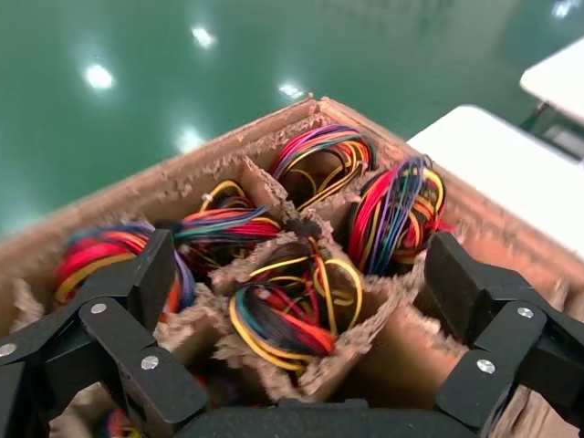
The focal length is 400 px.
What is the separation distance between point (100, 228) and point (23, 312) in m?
0.068

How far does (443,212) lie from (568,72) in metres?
1.302

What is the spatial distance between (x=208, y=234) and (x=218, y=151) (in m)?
0.079

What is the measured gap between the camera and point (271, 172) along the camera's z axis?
1.225 ft

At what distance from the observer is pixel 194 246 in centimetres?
30.6

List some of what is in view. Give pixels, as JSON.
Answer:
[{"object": "power supply", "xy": [294, 306]}]

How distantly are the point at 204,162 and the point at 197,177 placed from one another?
1.5cm

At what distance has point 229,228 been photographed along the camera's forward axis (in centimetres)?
29.3

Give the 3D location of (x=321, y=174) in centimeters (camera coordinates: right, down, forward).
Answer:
(2.9, -4.4, 40.2)

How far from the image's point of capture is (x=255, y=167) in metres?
0.336

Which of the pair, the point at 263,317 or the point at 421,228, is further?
the point at 421,228

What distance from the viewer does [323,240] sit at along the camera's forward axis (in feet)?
0.949

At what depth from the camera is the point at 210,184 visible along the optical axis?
1.082 ft

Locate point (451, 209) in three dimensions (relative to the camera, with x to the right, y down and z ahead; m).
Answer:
(0.130, -0.008, 0.329)

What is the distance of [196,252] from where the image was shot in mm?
310

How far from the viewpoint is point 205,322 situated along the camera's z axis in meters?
0.253
